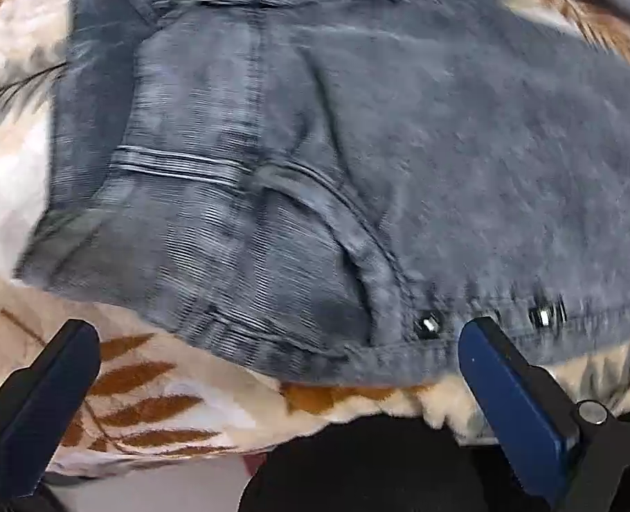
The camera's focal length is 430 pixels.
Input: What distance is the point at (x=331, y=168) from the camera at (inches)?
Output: 7.1 inches, roughly.
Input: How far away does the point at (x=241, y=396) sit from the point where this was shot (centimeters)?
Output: Its depth is about 17.2 centimeters.
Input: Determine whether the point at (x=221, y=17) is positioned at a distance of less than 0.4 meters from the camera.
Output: Yes
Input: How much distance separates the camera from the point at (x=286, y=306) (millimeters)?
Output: Roughly 164 millimeters.
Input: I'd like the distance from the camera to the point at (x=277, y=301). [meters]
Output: Approximately 0.163 meters.
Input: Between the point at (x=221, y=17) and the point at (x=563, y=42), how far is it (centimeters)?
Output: It's about 23.1 centimeters.
